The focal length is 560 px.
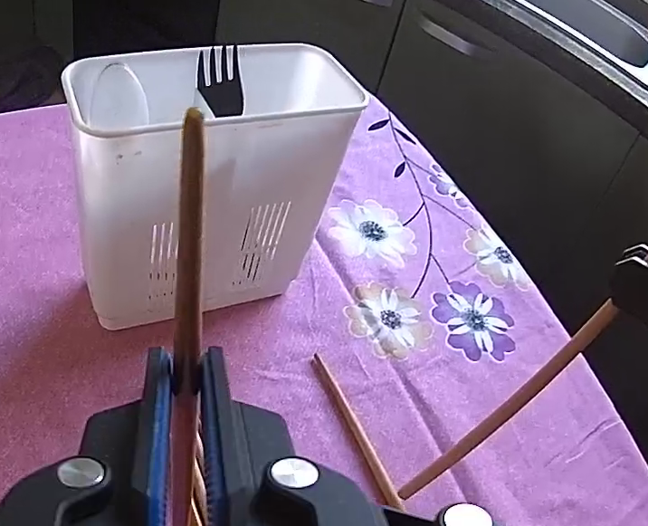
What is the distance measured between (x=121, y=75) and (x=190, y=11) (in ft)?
3.259

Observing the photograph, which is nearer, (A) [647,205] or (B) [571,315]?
(A) [647,205]

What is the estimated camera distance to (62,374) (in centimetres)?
29.4

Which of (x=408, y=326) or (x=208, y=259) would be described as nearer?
(x=208, y=259)

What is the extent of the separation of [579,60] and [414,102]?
11.62 inches

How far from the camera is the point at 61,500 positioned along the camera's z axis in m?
0.068

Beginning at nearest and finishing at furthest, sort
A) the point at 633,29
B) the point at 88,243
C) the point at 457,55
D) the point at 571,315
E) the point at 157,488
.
the point at 157,488, the point at 88,243, the point at 457,55, the point at 571,315, the point at 633,29

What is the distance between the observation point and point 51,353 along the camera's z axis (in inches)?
11.79

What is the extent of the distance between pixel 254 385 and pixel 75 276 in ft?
0.453

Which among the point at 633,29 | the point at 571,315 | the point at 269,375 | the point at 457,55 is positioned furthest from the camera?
the point at 633,29

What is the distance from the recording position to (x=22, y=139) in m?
0.410

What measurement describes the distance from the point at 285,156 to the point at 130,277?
0.106 metres

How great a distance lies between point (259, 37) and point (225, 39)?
103 mm

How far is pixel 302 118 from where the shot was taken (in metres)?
0.250

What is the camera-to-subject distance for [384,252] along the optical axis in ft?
1.422

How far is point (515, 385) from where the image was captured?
385 mm

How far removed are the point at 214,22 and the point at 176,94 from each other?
3.008 ft

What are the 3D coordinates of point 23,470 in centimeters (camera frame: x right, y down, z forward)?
(-15.2, 11.4, 25.0)

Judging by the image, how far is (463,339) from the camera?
15.72 inches

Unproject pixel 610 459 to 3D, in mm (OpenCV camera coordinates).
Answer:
(224, 145, 363)

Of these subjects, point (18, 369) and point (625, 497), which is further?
point (625, 497)

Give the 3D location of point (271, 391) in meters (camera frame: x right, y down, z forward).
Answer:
(-0.029, 0.077, 0.330)

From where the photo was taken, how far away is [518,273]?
0.461 metres
